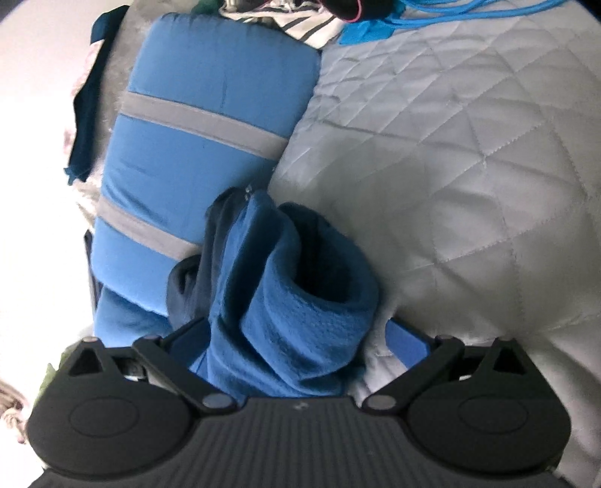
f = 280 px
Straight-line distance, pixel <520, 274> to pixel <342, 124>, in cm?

23.7 centimetres

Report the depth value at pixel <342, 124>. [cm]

27.1 centimetres

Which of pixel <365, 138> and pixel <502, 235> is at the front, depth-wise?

pixel <502, 235>

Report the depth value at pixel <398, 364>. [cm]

14.1 centimetres

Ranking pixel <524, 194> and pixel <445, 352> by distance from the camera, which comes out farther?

pixel <524, 194>

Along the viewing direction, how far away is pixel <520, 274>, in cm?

9.4 centimetres

